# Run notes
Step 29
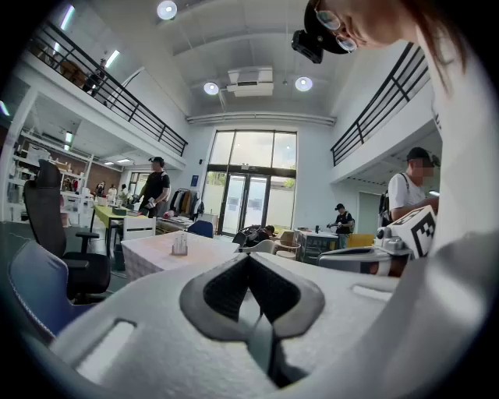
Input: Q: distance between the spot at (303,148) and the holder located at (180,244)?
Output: around 465 cm
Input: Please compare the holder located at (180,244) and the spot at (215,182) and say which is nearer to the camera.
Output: the holder located at (180,244)
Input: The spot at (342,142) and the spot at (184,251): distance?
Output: around 489 cm
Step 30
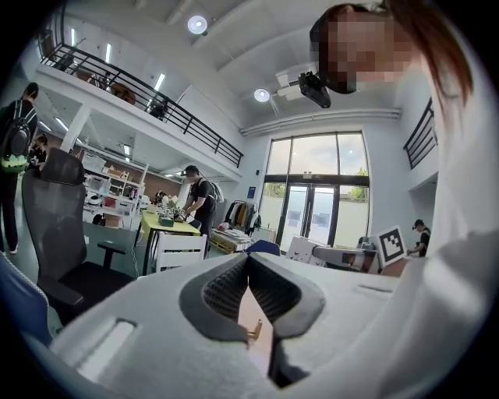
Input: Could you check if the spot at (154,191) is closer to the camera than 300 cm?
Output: nope
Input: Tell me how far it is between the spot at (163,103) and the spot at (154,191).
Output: around 541 cm
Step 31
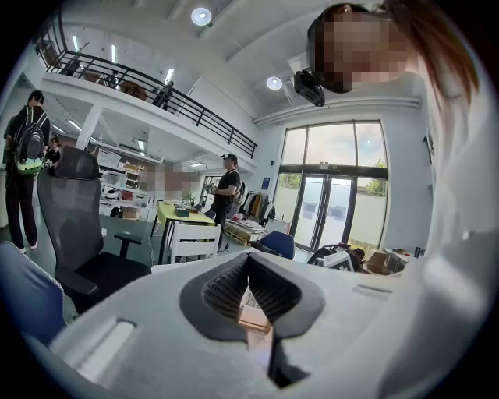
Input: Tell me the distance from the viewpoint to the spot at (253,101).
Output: around 441 cm
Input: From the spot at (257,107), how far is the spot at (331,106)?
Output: around 317 cm
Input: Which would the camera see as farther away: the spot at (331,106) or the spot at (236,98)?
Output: the spot at (236,98)
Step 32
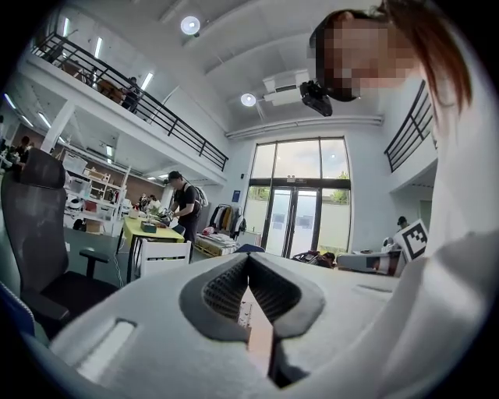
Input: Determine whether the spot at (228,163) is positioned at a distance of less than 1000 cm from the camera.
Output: yep
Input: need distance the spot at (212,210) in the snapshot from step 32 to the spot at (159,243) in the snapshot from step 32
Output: around 421 cm
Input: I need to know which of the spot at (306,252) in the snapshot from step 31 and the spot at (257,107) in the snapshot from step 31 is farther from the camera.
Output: the spot at (257,107) in the snapshot from step 31
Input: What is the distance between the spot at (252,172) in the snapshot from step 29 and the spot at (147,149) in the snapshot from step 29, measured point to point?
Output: around 359 cm
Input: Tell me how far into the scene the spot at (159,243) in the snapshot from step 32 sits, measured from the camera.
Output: around 64 cm
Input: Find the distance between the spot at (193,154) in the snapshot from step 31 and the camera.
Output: around 444 cm
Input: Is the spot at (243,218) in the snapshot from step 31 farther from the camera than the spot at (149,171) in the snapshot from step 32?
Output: nope
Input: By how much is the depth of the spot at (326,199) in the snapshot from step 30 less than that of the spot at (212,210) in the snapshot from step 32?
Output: 158 cm
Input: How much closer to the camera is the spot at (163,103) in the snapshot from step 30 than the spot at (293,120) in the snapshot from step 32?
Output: 121 cm
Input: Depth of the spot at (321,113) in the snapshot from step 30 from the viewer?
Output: around 306 cm
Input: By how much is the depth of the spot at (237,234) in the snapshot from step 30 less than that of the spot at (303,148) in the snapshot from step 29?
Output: 79 cm
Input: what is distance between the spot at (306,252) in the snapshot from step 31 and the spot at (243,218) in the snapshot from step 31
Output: around 222 cm
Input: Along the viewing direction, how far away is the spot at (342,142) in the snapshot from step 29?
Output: around 319 cm
